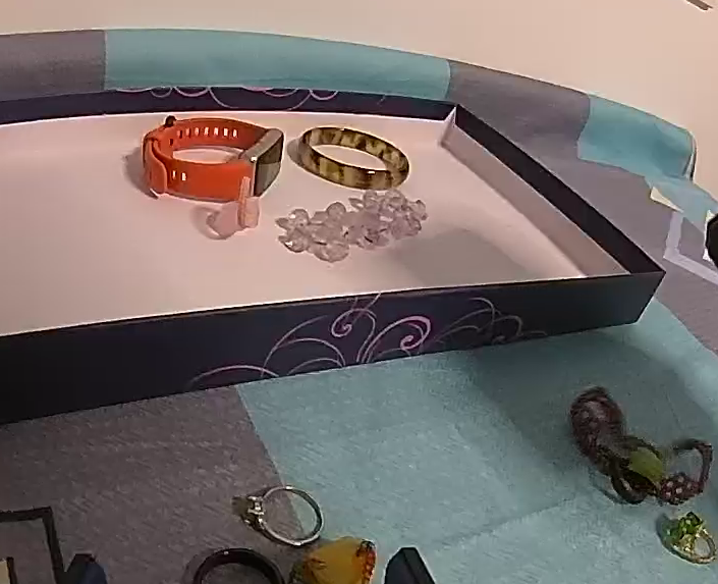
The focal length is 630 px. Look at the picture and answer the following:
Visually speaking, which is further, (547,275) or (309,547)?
(547,275)

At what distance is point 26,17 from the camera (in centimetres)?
32.1

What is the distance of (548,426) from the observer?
0.216m

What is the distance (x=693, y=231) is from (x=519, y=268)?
0.247 m

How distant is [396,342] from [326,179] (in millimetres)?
135

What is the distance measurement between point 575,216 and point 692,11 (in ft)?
1.428

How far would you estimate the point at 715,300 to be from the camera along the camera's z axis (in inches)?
14.28

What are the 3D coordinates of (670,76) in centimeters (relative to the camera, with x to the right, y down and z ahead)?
(34.9, -24.7, 60.4)

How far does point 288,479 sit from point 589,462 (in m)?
0.110

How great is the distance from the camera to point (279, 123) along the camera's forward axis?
343 millimetres

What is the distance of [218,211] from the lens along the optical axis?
0.877ft

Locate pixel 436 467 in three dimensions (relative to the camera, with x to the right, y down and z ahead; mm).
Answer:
(25, 53, 186)

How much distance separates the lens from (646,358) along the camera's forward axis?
275 millimetres

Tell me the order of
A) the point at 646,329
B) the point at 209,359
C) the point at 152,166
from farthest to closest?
the point at 646,329, the point at 152,166, the point at 209,359

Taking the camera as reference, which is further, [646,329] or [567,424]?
[646,329]

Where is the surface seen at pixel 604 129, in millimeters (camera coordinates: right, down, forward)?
(246, -166, 577)

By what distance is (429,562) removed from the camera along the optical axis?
157mm

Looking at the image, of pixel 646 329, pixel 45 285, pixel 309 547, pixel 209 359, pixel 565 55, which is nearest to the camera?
pixel 309 547

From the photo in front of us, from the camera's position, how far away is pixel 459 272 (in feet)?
0.923

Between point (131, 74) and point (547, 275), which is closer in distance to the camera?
point (547, 275)

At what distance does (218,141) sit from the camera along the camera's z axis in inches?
12.44

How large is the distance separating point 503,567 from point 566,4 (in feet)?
1.630

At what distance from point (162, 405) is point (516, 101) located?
436 mm
